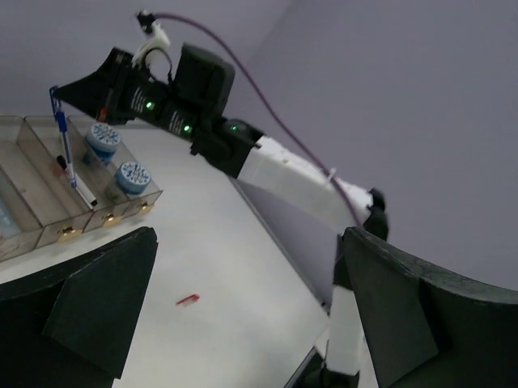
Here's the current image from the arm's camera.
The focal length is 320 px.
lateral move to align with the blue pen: Left 0.290 meters
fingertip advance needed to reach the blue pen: 0.304 meters
